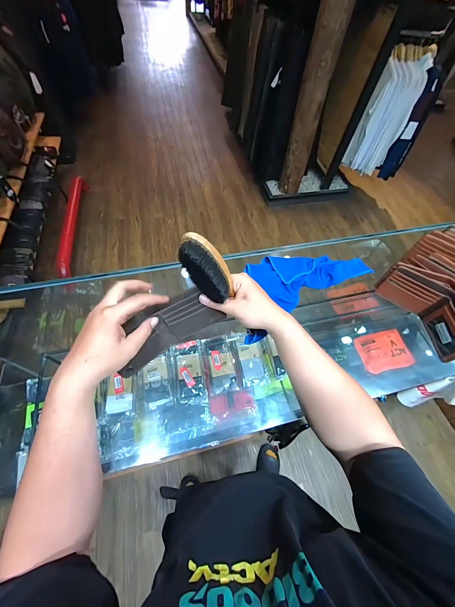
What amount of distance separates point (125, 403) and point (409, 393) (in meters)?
1.533

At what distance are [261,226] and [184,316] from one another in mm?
2410

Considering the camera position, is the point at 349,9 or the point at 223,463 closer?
the point at 223,463

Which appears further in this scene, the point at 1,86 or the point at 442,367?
the point at 1,86

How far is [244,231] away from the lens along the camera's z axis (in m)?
2.497

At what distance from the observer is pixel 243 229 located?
2533 millimetres

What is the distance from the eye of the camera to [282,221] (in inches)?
101.74

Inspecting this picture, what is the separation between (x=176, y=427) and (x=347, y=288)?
134.8 cm

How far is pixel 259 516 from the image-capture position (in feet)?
1.152

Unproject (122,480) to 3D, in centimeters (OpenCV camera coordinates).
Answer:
(-60.3, 100.9, 138.9)

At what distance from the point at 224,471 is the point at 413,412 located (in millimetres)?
1346

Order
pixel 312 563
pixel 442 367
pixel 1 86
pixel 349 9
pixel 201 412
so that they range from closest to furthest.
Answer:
pixel 312 563 < pixel 201 412 < pixel 442 367 < pixel 349 9 < pixel 1 86

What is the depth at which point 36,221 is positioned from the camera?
1.835 meters

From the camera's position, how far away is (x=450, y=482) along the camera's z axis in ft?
5.011

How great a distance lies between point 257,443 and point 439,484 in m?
1.208

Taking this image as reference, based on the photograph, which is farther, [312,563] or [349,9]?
[349,9]

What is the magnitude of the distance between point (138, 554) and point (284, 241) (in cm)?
260.6

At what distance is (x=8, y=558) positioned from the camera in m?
0.288

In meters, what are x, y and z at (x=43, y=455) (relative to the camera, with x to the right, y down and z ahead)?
(-0.234, 0.193, 0.307)

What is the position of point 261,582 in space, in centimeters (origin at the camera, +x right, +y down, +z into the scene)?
(3.7, 30.5, 26.6)

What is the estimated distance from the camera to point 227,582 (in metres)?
0.260

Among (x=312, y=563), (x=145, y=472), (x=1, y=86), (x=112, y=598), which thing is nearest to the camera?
(x=312, y=563)

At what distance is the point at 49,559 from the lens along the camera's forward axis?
0.287 meters
